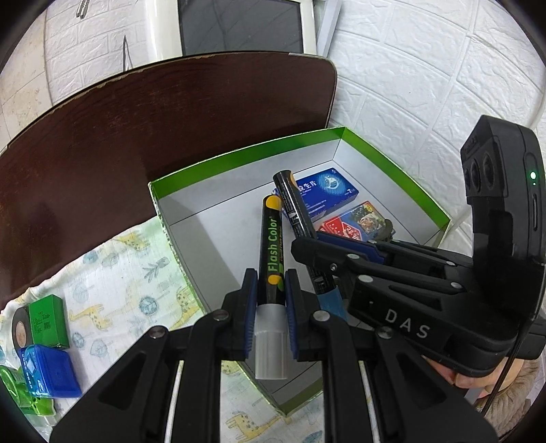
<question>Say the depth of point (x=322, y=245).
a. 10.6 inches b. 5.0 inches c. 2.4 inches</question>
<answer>b</answer>
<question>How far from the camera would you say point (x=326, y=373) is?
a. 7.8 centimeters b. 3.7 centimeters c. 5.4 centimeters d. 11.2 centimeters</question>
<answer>c</answer>
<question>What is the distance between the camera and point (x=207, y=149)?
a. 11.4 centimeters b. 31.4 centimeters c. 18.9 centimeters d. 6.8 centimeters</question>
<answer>c</answer>
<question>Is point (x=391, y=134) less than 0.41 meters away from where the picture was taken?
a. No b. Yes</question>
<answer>b</answer>
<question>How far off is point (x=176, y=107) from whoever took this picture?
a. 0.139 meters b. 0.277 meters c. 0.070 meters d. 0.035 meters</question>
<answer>a</answer>
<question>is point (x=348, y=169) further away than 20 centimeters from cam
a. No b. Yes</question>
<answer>b</answer>
